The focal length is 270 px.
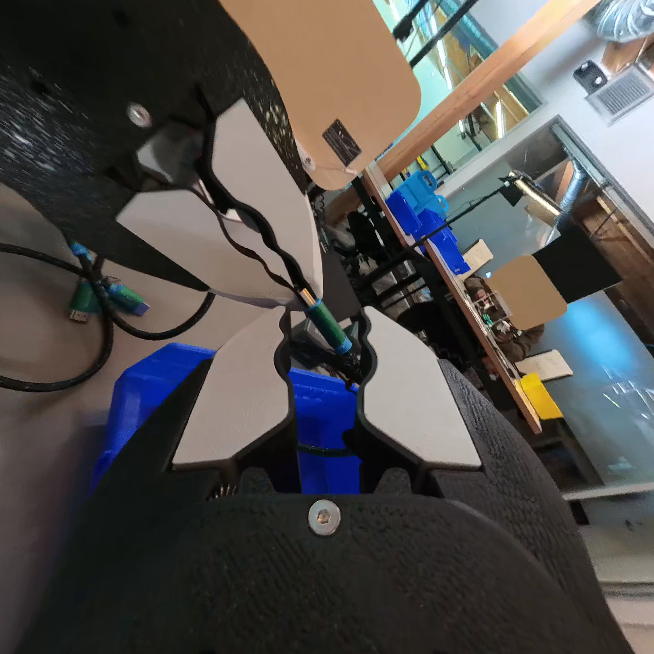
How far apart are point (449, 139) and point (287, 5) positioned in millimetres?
5041

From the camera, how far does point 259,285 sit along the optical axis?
0.428 feet

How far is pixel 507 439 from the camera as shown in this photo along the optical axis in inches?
2.67

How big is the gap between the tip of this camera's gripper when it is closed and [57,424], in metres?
0.243

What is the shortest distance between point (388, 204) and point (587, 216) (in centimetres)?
305.0

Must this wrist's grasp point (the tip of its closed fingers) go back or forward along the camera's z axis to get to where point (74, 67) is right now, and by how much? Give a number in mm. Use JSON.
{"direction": "back", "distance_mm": 67}

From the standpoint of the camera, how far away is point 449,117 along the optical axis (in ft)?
7.912

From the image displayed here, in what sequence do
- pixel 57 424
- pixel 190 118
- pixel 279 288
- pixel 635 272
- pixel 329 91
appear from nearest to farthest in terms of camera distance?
pixel 190 118 → pixel 279 288 → pixel 57 424 → pixel 329 91 → pixel 635 272

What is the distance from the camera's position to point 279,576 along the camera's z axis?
0.141 feet

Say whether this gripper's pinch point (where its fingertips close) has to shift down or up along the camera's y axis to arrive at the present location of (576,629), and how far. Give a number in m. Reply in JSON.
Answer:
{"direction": "down", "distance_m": 0.051}

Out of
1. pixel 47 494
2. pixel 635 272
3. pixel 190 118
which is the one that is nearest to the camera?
pixel 190 118

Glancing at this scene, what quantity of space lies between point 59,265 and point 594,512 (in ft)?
19.212

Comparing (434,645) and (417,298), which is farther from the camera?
(417,298)

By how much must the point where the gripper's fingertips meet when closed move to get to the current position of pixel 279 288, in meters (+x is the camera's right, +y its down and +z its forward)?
(-0.023, -0.011, -0.009)

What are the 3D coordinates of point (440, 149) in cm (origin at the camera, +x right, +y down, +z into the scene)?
(183.3, -286.1, 442.8)

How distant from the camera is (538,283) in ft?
4.395

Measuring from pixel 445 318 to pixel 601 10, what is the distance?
112.22 inches

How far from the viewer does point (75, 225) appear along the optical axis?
92 mm

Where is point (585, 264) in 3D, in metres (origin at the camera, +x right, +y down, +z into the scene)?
(1.105, -0.267, 1.173)

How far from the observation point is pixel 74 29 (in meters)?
0.075

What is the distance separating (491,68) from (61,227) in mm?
3274

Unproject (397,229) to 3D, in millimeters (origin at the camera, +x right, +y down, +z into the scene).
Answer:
(441, -611, 1712)

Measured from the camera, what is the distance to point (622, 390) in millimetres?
2778

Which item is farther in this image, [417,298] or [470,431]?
[417,298]

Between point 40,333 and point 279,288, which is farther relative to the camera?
point 40,333

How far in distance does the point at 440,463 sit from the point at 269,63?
619mm

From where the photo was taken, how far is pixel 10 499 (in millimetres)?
185
